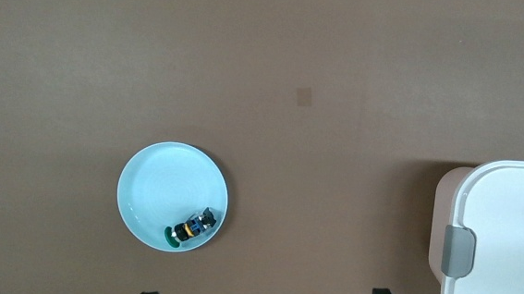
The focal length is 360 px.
For the blue plate seen at (155, 181), the width is 18.6 cm.
Weighing the small black switch seen at (190, 228) against the white box seen at (515, 214) for camera distance, the nearer is the white box.
